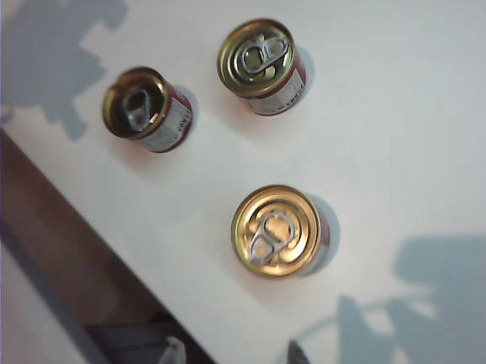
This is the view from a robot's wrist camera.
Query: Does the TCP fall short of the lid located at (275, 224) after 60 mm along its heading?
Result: yes
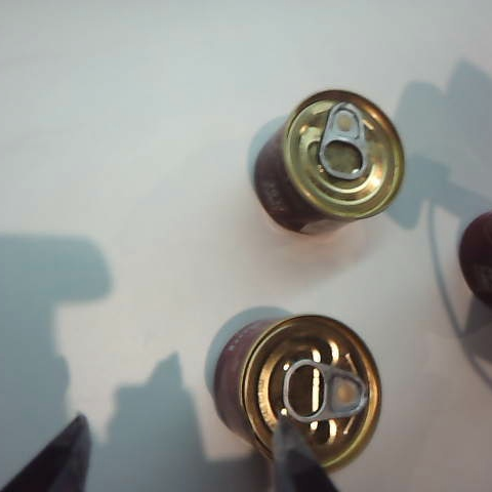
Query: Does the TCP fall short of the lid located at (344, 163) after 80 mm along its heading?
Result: yes
